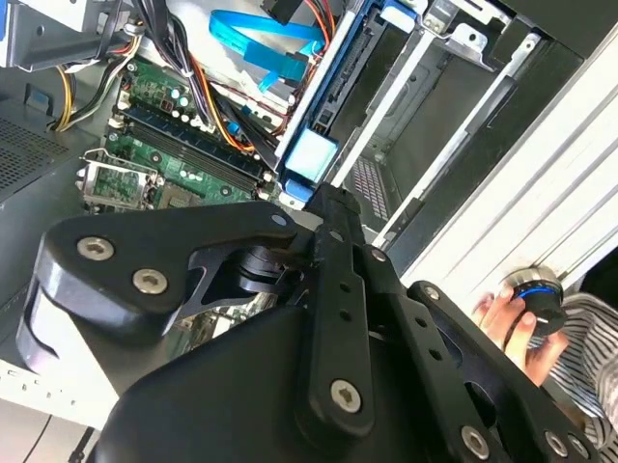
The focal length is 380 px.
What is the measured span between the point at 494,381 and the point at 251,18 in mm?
212

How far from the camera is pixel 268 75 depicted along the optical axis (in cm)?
28.2

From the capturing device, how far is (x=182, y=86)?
33.9 centimetres

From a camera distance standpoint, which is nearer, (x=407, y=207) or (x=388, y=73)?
(x=388, y=73)

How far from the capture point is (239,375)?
6.8cm

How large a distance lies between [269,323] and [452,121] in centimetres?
22.3

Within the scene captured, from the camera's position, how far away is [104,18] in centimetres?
26.4

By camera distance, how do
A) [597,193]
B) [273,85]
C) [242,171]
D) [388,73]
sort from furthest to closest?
[597,193] → [242,171] → [273,85] → [388,73]

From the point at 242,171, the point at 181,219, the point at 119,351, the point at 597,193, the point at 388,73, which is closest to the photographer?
the point at 119,351

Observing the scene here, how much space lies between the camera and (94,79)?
0.348m

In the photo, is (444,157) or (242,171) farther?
(242,171)

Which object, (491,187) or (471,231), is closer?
(491,187)

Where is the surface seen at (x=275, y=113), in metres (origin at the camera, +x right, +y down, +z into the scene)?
(-0.025, -0.092, 0.306)

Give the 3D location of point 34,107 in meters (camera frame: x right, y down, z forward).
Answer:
(-0.264, -0.117, 0.366)

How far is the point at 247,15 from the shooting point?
0.213 meters

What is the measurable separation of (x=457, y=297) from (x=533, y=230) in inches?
4.68

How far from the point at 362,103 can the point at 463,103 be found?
8.1cm

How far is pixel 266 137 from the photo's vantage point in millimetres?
304

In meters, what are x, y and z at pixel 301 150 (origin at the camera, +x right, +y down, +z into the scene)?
(-0.003, -0.045, 0.220)

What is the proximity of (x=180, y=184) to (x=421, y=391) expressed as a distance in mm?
358

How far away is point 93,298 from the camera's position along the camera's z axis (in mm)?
67

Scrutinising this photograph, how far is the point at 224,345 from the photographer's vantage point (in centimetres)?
7.3

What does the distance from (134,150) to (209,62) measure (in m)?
0.114
